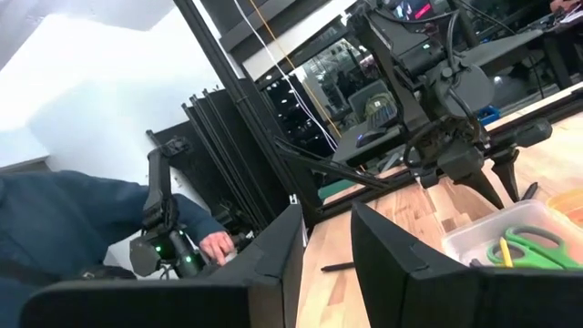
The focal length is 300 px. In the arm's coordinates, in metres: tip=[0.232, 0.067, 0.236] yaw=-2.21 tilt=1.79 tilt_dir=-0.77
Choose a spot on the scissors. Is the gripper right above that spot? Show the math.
Scissors: pixel (541, 256)
Spot straight below the gripper: below the picture
Offset right in the picture ≈ 0.173 m
Offset up in the picture ≈ 0.212 m
Picture right, in the arm's axes = (cos(yaw), sin(yaw)) = (cos(-2.21), sin(-2.21)) = (-0.597, -0.803)
Picture up, in the arm's axes = (-sin(yaw), cos(yaw)) = (0.803, -0.597)
Move = offset right × picture right + offset up × picture up = 0.173 × (-0.597, -0.803) + 0.212 × (0.803, -0.597) = (0.067, -0.265) m
Goal = tip + move = (0.232, 0.067) + (0.067, -0.265) = (0.299, -0.198) m
Length of the move = √(0.067² + (-0.265)²) = 0.273 m
Lined up (within 0.02 m)? 0.273 ≥ 0.02, so no
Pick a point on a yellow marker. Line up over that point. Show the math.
Yellow marker: pixel (506, 259)
Spot straight below the gripper: below the picture
Offset right in the picture ≈ 0.142 m
Offset up in the picture ≈ 0.221 m
Picture right, in the arm's axes = (cos(yaw), sin(yaw)) = (cos(-2.21), sin(-2.21)) = (-0.597, -0.803)
Picture up, in the arm's axes = (-sin(yaw), cos(yaw)) = (0.803, -0.597)
Move = offset right × picture right + offset up × picture up = 0.142 × (-0.597, -0.803) + 0.221 × (0.803, -0.597) = (0.093, -0.246) m
Goal = tip + move = (0.232, 0.067) + (0.093, -0.246) = (0.325, -0.179) m
Length of the move = √(0.093² + (-0.246)²) = 0.263 m
Lined up to begin with (within 0.02 m)? 0.263 ≥ 0.02, so no
